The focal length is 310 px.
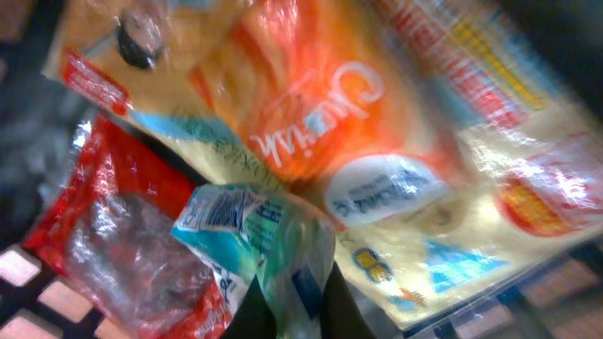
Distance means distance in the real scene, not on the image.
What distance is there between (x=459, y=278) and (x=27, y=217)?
0.236 meters

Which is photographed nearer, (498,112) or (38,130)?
(498,112)

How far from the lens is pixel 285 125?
111mm

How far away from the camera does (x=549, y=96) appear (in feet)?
0.291

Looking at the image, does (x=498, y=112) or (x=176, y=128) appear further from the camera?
(x=176, y=128)

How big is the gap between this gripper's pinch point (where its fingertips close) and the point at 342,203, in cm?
3.5

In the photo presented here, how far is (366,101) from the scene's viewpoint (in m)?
0.098

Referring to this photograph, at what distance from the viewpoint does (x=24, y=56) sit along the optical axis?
12.7 cm

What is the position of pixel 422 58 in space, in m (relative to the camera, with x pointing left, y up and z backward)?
(-0.035, 0.033, -0.090)

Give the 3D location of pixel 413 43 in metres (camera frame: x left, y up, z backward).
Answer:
(-0.032, 0.037, -0.088)

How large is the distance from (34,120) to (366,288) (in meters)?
0.183

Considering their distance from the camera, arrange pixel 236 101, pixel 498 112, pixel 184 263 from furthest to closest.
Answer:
1. pixel 184 263
2. pixel 236 101
3. pixel 498 112

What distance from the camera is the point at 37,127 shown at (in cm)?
15.4

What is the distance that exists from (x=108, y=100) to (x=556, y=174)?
16.1cm

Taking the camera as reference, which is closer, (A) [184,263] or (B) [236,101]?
(B) [236,101]

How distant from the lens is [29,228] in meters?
0.181

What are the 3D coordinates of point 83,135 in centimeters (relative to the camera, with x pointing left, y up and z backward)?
(11.1, 1.8, -15.2)

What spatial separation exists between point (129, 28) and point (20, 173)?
0.415 ft

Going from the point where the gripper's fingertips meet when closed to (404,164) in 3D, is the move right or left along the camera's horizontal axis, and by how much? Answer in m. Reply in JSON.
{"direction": "right", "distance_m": 0.036}

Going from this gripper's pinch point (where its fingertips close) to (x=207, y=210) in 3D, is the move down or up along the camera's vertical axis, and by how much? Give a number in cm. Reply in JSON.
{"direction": "up", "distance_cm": 2.1}

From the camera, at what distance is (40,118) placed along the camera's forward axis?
0.495ft

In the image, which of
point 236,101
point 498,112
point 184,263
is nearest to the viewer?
point 498,112

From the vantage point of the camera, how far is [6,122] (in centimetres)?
14.8

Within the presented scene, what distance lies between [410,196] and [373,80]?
44mm

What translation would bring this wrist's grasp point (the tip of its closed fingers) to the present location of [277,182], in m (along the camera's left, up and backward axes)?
(0.009, 0.029, -0.027)

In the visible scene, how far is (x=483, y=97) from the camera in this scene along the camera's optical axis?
0.297 feet

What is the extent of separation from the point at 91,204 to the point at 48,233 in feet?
0.135
